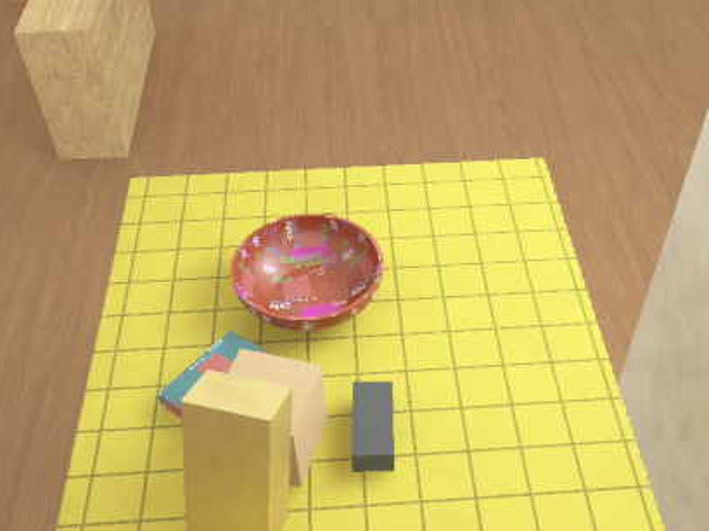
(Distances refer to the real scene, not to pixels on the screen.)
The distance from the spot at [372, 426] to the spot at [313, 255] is 25.6 cm.
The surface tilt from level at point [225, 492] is 70°.
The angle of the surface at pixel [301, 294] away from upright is 90°.
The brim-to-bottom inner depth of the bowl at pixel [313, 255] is 4.6 cm.
